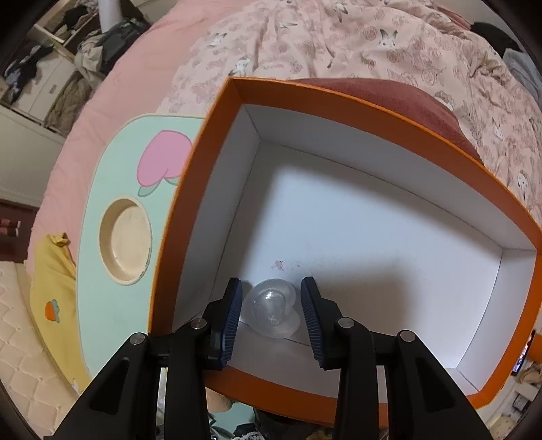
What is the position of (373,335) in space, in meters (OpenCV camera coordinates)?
(0.041, 0.042, 0.068)

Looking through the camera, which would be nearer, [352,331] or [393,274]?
[352,331]

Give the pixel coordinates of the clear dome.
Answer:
(271,310)

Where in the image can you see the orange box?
(388,114)

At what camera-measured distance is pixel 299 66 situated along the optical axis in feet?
0.962

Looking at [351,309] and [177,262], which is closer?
[177,262]

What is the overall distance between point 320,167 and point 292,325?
0.101 m

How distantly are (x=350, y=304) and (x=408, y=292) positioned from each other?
4.3 cm

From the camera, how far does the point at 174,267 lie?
0.082m

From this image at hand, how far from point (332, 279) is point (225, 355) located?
0.257ft

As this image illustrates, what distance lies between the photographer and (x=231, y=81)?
2.83 inches

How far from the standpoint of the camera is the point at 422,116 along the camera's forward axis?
12.2cm

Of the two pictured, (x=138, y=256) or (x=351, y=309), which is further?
(x=138, y=256)

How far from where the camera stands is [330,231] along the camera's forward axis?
0.122m

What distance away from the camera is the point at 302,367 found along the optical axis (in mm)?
119

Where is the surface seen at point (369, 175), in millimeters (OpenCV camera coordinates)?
(58, -32, 110)

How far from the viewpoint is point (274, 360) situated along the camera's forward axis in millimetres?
125

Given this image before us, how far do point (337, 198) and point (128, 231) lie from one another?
0.176 meters

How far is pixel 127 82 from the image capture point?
1.423 ft
